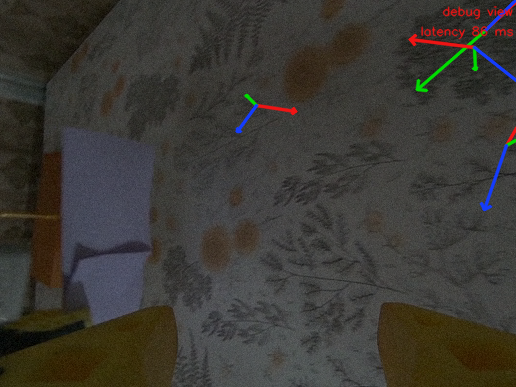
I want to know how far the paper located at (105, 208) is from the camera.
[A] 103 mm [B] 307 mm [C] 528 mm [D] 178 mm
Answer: [B]
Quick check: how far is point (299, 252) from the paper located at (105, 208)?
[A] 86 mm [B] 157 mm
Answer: [B]
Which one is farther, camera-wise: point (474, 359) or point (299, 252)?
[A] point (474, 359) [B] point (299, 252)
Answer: [B]
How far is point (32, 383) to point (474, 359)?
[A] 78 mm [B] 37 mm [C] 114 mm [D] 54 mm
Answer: [A]
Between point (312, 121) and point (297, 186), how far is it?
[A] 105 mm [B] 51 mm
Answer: [B]
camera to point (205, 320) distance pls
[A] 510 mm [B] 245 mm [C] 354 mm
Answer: [C]
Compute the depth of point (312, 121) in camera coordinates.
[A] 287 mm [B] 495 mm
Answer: [A]
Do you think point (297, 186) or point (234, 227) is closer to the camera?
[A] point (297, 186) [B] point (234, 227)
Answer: [A]
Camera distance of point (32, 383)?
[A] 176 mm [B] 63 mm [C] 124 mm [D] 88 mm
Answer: [B]
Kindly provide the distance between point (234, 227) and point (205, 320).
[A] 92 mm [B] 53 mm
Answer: [A]
